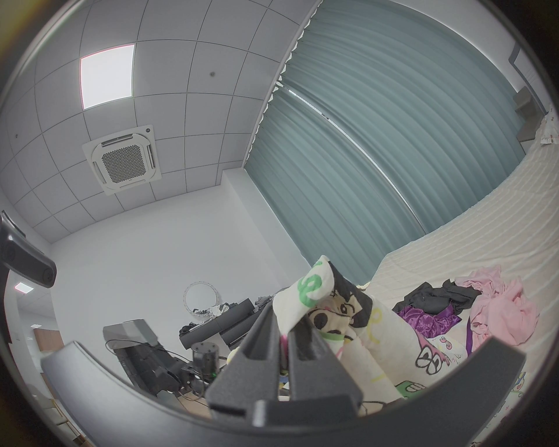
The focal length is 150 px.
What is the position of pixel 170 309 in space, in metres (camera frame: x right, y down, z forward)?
(-1.484, 1.172, 1.603)

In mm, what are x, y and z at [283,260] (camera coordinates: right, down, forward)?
(70, 569, 2277)

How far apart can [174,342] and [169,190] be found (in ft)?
7.825

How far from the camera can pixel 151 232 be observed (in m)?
1.981

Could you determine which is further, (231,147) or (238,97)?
(231,147)

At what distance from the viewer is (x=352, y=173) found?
144.3 centimetres

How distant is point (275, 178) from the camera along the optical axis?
2.357 m

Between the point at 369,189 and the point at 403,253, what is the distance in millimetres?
721

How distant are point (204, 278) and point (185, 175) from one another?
1.733 m

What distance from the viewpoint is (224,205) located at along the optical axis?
9.112 ft

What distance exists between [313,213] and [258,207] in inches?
39.48

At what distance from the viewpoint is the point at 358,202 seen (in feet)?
4.930

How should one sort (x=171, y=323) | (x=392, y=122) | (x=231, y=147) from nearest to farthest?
(x=392, y=122) → (x=171, y=323) → (x=231, y=147)

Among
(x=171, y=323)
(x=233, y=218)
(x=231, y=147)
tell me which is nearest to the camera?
(x=171, y=323)

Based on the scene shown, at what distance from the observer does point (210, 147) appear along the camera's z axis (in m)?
2.106

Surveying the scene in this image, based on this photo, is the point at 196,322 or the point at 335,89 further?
the point at 196,322

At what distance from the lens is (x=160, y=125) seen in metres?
1.322

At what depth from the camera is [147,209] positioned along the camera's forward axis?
6.918ft

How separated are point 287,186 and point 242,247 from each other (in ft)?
4.129

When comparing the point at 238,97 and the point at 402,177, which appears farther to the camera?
the point at 238,97

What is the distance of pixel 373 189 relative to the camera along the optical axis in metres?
1.337

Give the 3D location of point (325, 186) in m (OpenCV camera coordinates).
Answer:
(0.566, -0.452, 1.750)

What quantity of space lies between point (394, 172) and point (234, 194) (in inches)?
92.89
